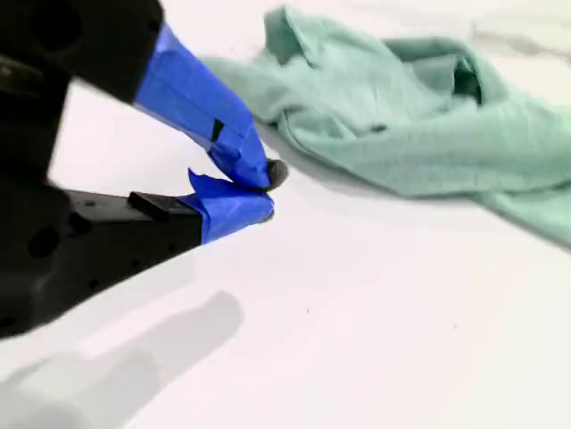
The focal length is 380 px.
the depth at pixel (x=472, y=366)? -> 14 centimetres.
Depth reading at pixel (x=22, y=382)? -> 13 centimetres.
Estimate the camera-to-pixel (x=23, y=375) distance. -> 13 centimetres.
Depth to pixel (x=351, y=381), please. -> 13 centimetres.
